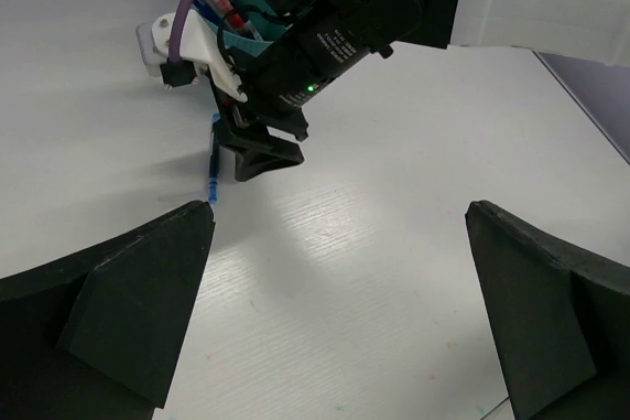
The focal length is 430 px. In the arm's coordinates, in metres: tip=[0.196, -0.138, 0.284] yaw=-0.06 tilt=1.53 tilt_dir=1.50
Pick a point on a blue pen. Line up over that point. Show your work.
Blue pen: pixel (214, 169)
Spot straight below the gripper: (240, 369)
Error right in the image ≈ -0.056 m
Error up in the image ≈ 0.185 m
Image right, in the arm's axes = (cos(yaw), sin(yaw)) = (cos(-0.06), sin(-0.06)) = (0.998, -0.060)
Image up, in the arm's axes = (-sin(yaw), cos(yaw)) = (0.060, 0.998)
Move = error right · image right + error up · image up = -0.056 · (0.998, -0.060) + 0.185 · (0.060, 0.998) = (-0.045, 0.188) m
New position = tip + move = (0.196, -0.138) + (-0.045, 0.188) = (0.151, 0.050) m
Length of the move = √((-0.045)² + 0.188²) = 0.193 m
Lined up before moving (within 0.02 m)? 0.193 ≥ 0.02, so no
